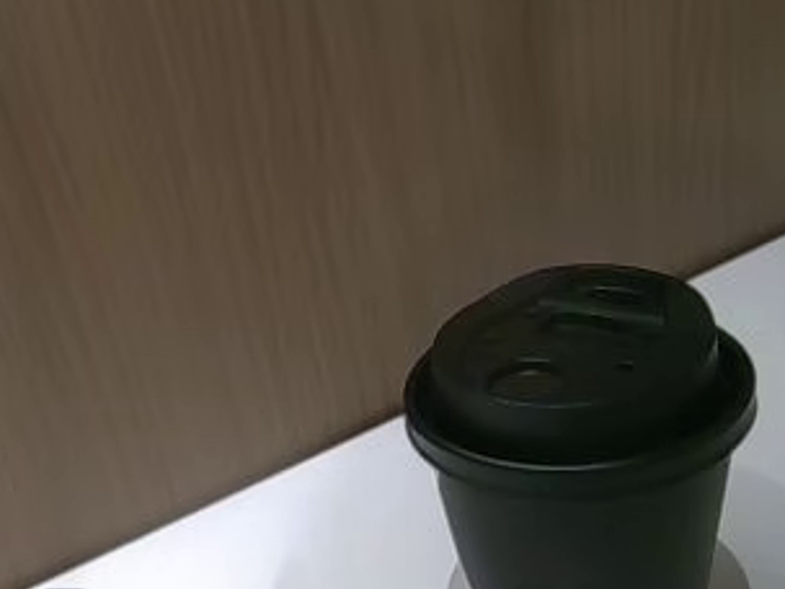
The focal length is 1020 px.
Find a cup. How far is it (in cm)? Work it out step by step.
Position in the image: (579, 406)
Edge pixels: (407, 422), (722, 503)
Apparent size = sqrt((722 - 407)**2 + (503 - 422)**2) = 325 px
Real size ~ 8.4 cm
Distance from the camera = focal length * real size / apparent size = 1020 * 8.4 / 325 = 26.4 cm
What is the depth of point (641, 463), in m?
0.240
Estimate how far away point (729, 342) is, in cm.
26.6
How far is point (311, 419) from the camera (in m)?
0.444
